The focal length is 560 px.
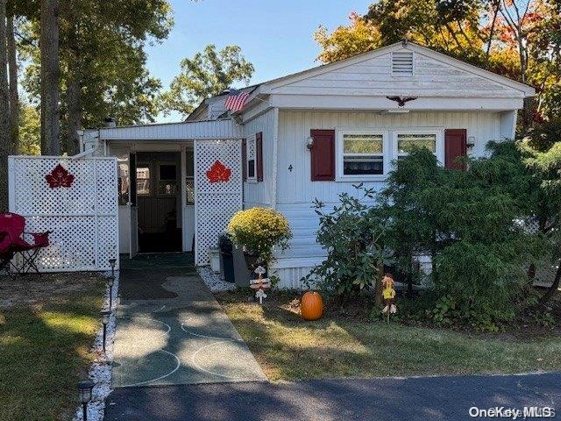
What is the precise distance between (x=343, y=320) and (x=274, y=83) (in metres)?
3.50

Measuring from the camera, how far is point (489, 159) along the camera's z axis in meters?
6.67

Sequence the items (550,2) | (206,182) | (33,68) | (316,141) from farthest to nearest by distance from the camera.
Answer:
1. (33,68)
2. (550,2)
3. (206,182)
4. (316,141)

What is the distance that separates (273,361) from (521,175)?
366 cm

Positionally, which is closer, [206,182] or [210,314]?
[210,314]

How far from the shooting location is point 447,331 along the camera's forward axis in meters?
6.20

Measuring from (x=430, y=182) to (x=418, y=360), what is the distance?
88.8 inches

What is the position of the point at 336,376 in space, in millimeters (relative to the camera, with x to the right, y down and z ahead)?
(473, 1412, 4742)

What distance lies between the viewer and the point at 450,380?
15.3ft

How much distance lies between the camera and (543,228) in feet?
21.9

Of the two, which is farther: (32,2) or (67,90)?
(67,90)

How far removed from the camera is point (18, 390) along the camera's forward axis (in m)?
4.25

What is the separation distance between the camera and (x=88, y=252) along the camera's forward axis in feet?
31.4

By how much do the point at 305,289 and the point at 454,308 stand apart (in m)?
2.47

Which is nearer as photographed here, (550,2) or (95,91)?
(550,2)

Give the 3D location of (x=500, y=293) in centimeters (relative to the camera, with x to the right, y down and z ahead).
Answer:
(237, 89, 599)

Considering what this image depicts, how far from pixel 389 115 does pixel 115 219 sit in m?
4.94

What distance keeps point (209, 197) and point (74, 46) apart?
31.9 feet

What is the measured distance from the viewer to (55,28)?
41.8ft

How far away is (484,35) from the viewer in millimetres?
17812

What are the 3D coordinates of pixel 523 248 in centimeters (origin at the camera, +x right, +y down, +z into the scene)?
(265, 42, 608)

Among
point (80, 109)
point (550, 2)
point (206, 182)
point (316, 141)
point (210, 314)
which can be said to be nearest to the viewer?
point (210, 314)

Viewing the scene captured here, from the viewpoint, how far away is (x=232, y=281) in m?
8.94
